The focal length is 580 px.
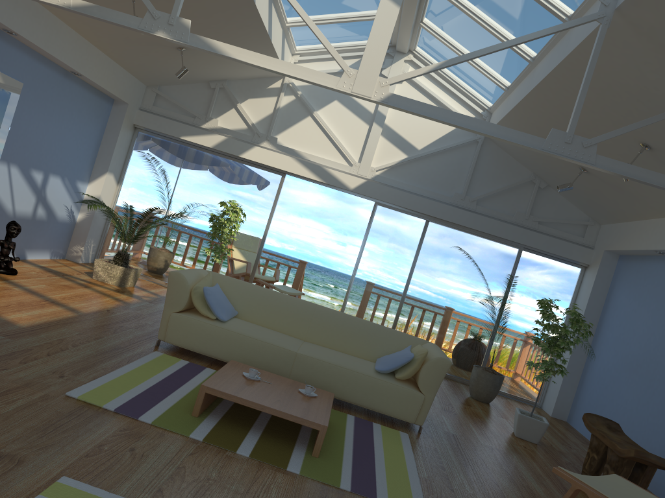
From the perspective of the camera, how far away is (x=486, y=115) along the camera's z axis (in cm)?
766

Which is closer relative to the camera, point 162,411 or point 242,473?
point 242,473

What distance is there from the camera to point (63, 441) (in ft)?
8.76

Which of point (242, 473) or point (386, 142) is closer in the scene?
point (242, 473)

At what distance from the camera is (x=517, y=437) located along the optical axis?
5570 millimetres

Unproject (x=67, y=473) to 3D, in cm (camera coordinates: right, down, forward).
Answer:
(-111, 94, 241)

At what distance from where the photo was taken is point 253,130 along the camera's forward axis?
25.9ft

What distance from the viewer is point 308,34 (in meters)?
7.27

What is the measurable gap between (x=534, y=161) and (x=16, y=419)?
6.35 meters

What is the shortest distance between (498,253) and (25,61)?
5.92 metres

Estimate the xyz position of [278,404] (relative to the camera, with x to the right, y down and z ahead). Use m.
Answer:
(-0.33, 0.96, 3.54)

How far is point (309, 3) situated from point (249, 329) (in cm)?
377

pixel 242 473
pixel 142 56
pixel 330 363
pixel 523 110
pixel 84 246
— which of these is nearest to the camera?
pixel 242 473

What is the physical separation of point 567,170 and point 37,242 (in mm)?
6313

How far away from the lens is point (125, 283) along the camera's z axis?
272 inches

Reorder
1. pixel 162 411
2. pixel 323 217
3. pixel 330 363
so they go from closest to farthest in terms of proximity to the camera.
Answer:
pixel 162 411 → pixel 330 363 → pixel 323 217

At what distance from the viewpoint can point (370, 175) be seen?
7.74 m

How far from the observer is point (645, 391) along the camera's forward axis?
570cm

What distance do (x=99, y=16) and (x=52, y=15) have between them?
208cm

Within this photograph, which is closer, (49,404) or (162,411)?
(49,404)

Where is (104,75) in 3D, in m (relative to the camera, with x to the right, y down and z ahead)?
(-2.68, -2.04, 6.77)

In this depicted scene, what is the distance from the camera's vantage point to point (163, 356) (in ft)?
14.8

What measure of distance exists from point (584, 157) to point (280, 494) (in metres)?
2.76
